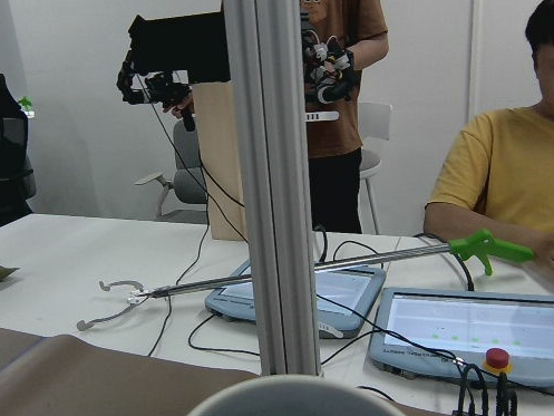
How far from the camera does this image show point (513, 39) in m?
2.089

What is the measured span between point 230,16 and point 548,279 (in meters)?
0.821

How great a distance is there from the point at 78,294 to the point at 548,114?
112.7 cm

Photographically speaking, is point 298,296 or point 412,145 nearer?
point 298,296

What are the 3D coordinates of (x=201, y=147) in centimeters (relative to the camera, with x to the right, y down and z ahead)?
(-18.6, -14.7, 125.3)

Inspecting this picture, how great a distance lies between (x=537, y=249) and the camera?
994mm

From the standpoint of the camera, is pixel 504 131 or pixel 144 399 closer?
pixel 144 399

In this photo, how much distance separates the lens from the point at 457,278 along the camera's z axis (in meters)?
1.018

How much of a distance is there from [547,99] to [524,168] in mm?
162

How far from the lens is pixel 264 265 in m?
0.532

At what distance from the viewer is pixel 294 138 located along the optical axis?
473 mm

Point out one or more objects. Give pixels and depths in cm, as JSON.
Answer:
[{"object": "aluminium post", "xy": [271, 158], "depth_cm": 48.8}]

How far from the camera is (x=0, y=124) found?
2619 mm

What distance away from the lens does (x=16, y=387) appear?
25.39 inches

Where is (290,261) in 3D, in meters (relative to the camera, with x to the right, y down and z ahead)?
(0.013, 0.054, 0.520)

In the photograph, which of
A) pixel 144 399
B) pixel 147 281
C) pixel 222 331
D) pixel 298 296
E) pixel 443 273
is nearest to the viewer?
pixel 298 296

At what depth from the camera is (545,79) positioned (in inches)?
45.66

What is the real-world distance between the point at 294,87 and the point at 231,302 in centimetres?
56.9
